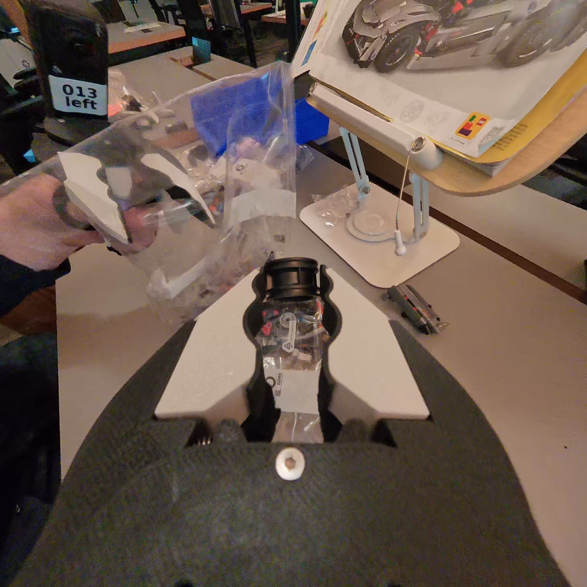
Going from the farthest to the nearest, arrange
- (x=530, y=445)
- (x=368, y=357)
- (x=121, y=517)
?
(x=530, y=445) > (x=368, y=357) > (x=121, y=517)

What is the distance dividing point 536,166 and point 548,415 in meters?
0.23

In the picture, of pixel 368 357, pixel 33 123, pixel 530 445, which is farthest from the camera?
pixel 33 123

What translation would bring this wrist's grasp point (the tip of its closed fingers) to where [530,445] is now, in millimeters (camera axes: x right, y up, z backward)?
(212, -151, -69)

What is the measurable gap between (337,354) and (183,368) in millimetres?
48

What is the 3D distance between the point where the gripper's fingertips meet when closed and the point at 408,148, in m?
0.16

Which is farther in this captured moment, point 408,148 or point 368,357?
point 408,148

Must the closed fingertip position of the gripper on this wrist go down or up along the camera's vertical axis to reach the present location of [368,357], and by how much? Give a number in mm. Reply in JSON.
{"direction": "down", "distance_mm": 35}

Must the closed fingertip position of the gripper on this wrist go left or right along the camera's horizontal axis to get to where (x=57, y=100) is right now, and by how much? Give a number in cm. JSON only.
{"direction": "left", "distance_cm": 19.9}

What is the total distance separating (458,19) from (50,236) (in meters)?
0.41

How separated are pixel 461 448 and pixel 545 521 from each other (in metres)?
0.25

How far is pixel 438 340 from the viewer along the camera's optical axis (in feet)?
0.94

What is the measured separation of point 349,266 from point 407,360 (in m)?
0.30

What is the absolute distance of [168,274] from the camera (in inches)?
8.21

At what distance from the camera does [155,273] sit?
20.9 centimetres

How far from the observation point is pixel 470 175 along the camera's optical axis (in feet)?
0.63

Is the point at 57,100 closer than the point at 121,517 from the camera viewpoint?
No

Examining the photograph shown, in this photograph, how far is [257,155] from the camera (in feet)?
0.59

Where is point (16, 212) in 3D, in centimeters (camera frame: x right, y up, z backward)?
(-25.3, 7.4, -22.5)

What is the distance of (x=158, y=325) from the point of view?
0.34 meters

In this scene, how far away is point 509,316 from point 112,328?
516mm

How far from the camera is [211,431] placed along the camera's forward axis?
0.07 metres

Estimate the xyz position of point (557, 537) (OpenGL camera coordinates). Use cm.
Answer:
(20.0, -18.5, -18.7)

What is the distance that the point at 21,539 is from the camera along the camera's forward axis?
0.29m

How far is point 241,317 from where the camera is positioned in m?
0.09

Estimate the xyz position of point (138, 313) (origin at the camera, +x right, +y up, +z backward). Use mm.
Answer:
(-225, -29, -358)

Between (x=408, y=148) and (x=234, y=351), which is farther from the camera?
(x=408, y=148)
